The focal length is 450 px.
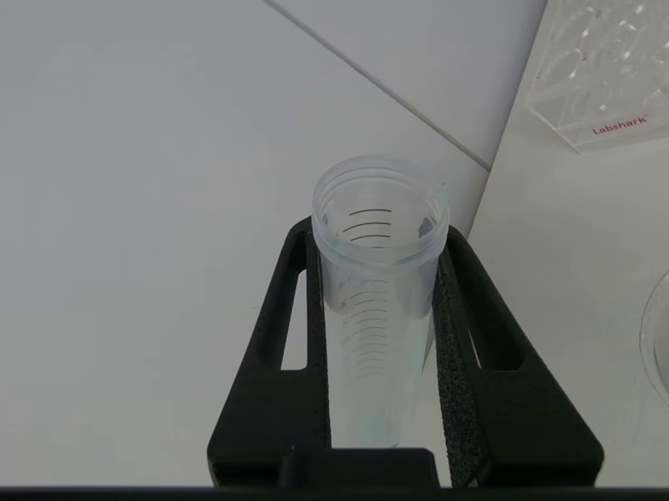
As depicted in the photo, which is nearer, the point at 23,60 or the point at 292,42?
the point at 23,60

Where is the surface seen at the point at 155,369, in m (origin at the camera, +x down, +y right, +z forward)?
(0.082, -0.123, 0.309)

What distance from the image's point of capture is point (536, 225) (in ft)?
1.29

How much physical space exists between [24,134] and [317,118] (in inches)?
8.07

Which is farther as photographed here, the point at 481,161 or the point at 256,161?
the point at 481,161

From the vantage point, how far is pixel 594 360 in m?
0.30

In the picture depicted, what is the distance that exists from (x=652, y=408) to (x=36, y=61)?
0.43 meters

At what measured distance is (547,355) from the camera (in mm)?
332

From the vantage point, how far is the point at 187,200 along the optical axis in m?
0.32

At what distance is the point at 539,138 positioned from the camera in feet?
1.42

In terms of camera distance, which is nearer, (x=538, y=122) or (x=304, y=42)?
(x=304, y=42)

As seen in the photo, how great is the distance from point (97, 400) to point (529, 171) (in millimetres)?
404

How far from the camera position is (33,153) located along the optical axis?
0.28m

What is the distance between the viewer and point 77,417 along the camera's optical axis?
11.27 inches

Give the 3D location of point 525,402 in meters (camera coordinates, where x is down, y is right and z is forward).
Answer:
(0.024, 0.030, 0.071)

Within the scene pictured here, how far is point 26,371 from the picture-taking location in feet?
0.90

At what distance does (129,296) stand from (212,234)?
7.1 cm

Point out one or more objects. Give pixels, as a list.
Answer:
- clear test tube [378,279]
